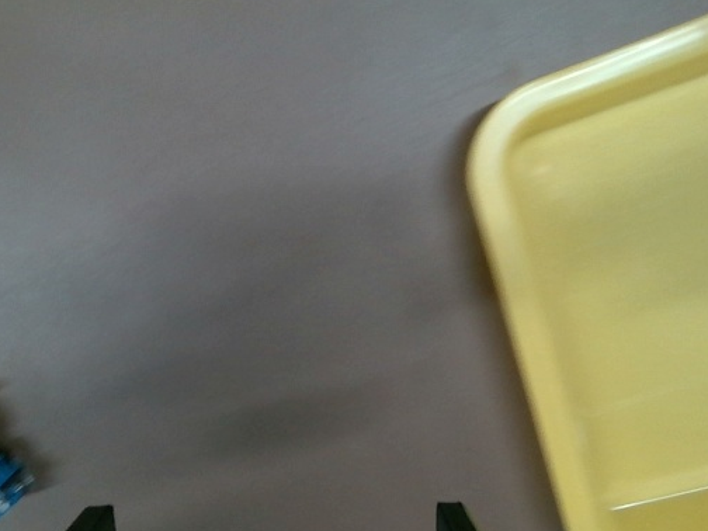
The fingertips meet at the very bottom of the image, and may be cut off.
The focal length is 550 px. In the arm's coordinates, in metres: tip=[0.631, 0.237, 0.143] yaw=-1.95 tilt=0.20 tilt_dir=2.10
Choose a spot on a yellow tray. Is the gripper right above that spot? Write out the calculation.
Yellow tray: pixel (613, 172)
Spot straight below the gripper: (321, 353)
Gap right in the image: about 0.142 m
Gap up in the image: about 0.097 m
Image right, in the arm's axes = (cos(yaw), sin(yaw)) = (cos(-1.95), sin(-1.95)) = (-0.370, -0.929)
Image up, in the arm's axes = (-sin(yaw), cos(yaw)) = (0.929, -0.370)
Move = gap right * image right + gap up * image up = 0.142 * (-0.370, -0.929) + 0.097 * (0.929, -0.370) = (0.038, -0.168) m
Target = tip + move = (0.631, 0.237) + (0.038, -0.168) = (0.669, 0.069) m
Length of the move = sqrt(0.038^2 + (-0.168)^2) = 0.172 m
Lined up (within 0.02 m)? 0.172 >= 0.02, so no
